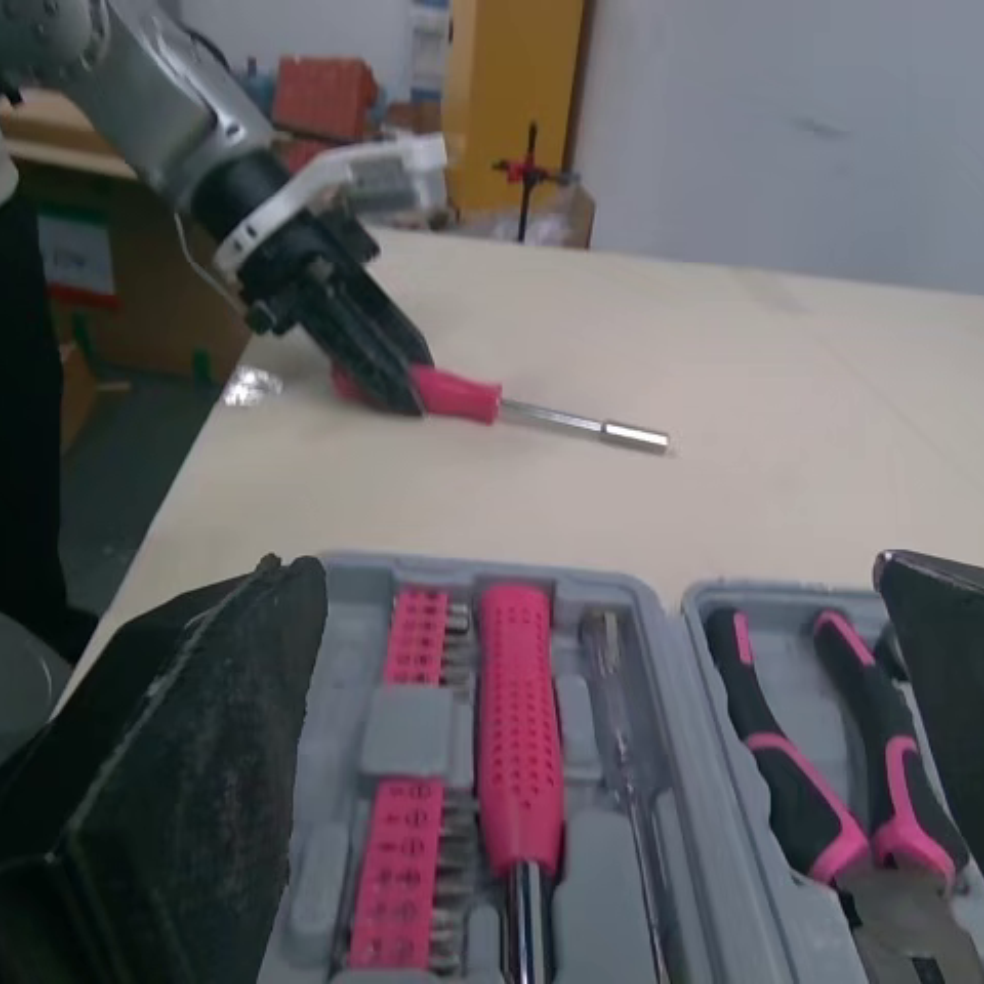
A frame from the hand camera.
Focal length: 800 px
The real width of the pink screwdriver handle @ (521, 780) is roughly 0.021 metres.
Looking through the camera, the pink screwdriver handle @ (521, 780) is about 0.197 metres away.
